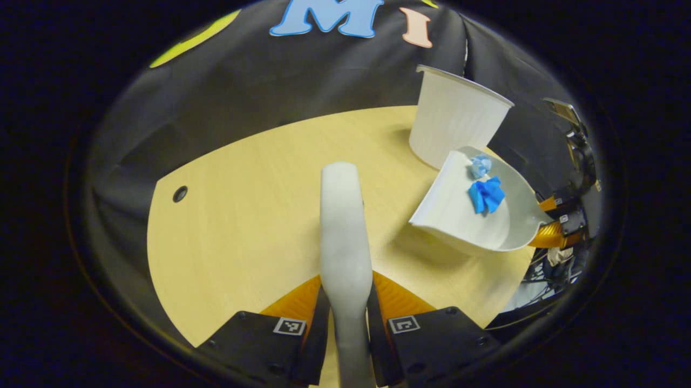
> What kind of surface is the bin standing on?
It is standing on a light wood-coloured tabletop.
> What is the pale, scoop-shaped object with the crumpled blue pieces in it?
It looks like a dustpan.
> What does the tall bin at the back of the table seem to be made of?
White plastic
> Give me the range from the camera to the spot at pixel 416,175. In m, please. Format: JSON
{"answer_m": 0.386}
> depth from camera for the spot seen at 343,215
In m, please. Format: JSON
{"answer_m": 0.134}
